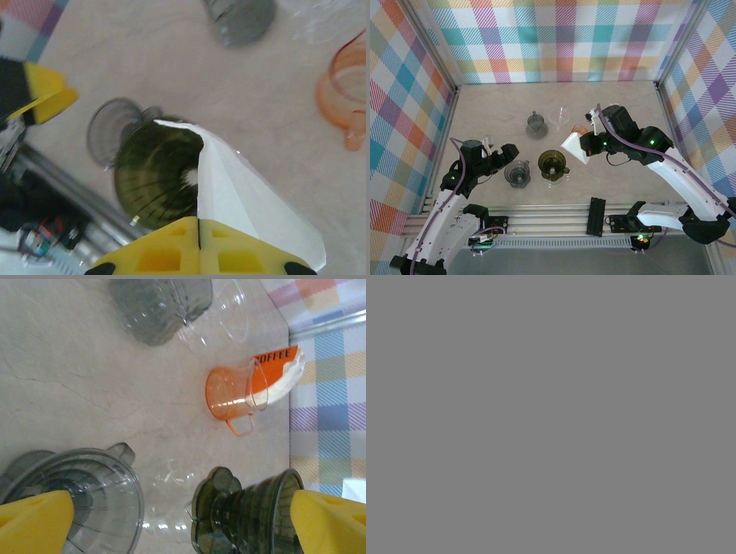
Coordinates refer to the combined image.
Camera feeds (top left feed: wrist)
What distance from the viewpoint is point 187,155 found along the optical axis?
322 millimetres

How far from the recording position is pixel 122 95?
51.9cm

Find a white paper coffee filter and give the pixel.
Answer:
[254,195]

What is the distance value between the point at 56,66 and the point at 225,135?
0.430m

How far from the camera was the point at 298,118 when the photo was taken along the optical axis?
37.4cm

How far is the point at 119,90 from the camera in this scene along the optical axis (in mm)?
526

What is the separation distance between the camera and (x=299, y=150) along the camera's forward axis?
1.199 feet

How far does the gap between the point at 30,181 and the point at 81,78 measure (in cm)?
22.7

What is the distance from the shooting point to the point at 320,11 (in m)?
0.386

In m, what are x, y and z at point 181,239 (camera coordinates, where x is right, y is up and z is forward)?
(0.000, -0.028, 0.076)

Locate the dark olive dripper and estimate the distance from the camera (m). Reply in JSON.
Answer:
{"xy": [155, 179], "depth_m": 0.306}

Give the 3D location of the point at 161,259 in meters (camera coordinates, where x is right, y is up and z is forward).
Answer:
(-0.005, -0.032, 0.072)

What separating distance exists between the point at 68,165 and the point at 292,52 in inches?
17.73

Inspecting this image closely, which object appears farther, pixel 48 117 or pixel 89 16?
pixel 89 16

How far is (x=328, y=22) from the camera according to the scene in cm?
37.8

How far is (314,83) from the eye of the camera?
373mm

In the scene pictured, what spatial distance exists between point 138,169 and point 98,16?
444mm

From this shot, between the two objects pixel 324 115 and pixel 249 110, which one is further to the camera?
pixel 249 110

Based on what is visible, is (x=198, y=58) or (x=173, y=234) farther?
(x=198, y=58)
